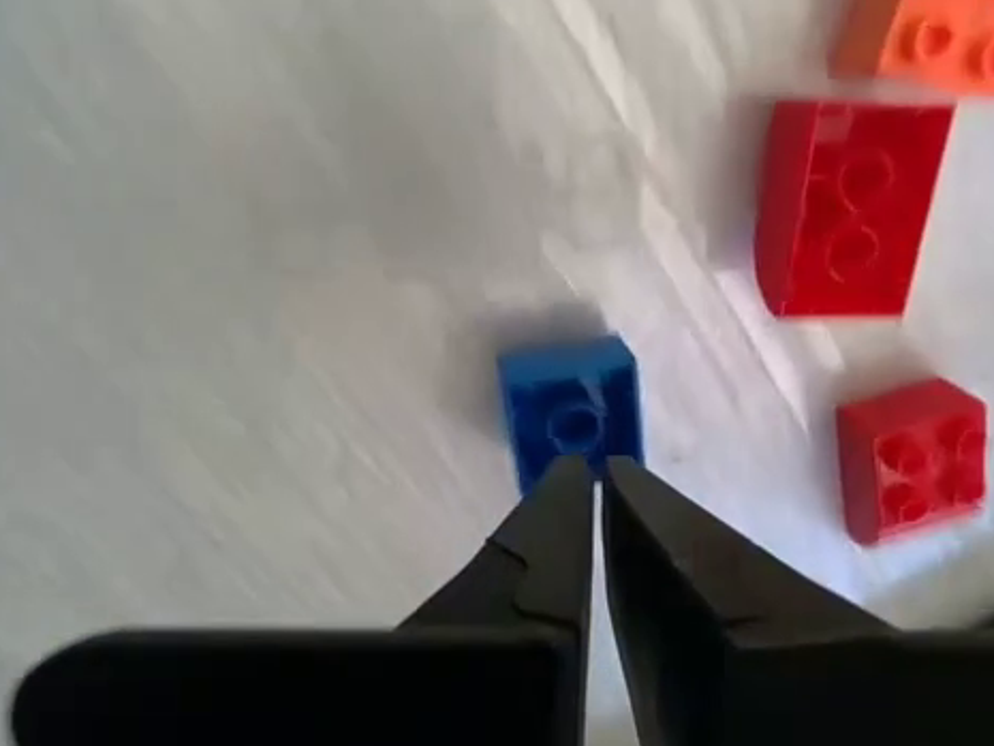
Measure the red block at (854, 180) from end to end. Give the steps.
True span ~ 4.5 cm
Endpoints: (845, 315), (859, 106)
Apparent span = sqrt((859 - 845)**2 + (315 - 106)**2) = 209 px
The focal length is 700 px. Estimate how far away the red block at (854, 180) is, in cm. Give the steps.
Distance = focal length * true span / apparent span = 700 * 4.5 / 209 = 15.1 cm
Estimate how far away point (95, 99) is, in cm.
14.6
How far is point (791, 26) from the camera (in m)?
0.157
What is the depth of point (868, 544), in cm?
19.8
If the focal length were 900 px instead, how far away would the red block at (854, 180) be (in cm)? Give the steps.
Distance = focal length * true span / apparent span = 900 * 4.5 / 209 = 19.4 cm
